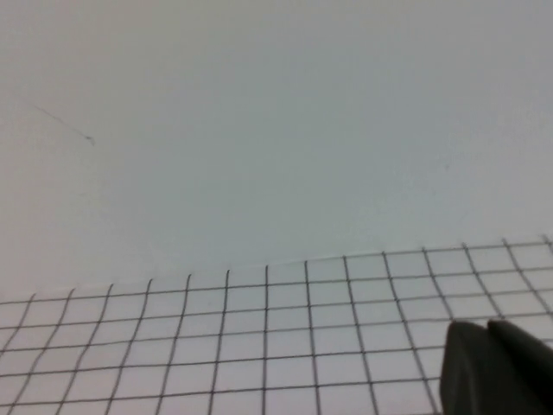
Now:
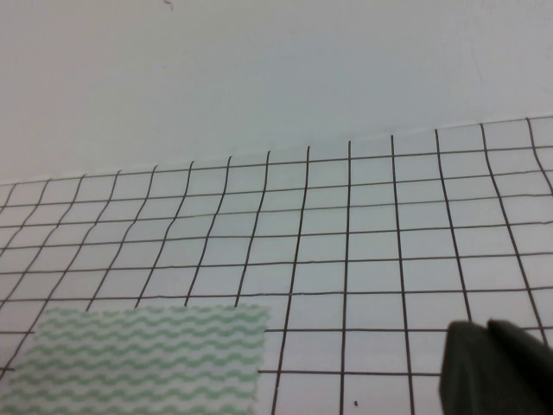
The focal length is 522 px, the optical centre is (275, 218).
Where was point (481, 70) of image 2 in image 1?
[381, 205]
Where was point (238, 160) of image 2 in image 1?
[158, 284]
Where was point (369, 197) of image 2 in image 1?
[285, 321]
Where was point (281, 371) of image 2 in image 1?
out of view
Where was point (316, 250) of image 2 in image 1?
[234, 377]
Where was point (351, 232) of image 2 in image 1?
[268, 357]
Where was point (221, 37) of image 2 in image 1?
[145, 170]
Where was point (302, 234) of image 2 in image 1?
[220, 361]
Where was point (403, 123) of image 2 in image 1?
[316, 250]
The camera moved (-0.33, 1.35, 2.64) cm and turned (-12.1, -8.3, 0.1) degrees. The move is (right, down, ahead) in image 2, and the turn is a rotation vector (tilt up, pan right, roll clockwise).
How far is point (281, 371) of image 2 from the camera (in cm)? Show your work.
Match in image 1: out of view, so can't triangulate
Estimated depth ≈ 41.8 cm
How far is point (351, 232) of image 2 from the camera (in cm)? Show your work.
Match in image 1: (268, 357)
Lens distortion: small
Corrected for the turn = (268, 357) rotated by (12.1, 8.3, -0.1) degrees = (343, 244)
Disparity in y = 244 - 232 = 12 px
Pixels from centre = 244 - 218 = 26 px
Depth = (focal length × move down - pixels from centre × move ahead) / disparity = (522 × 1.35 - 26 × 2.64) / 12 = (704.7 - 68.64) / 12 = 636.06 / 12 = 53.0 cm
